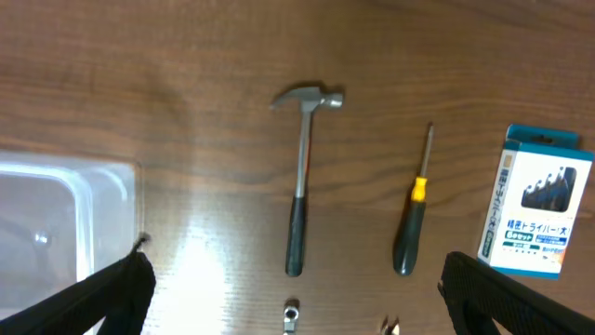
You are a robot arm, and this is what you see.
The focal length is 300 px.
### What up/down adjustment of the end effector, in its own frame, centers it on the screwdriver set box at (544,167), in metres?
down 0.047

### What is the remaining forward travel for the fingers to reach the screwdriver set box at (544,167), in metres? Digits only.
0.188

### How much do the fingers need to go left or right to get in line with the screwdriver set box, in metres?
right 0.236

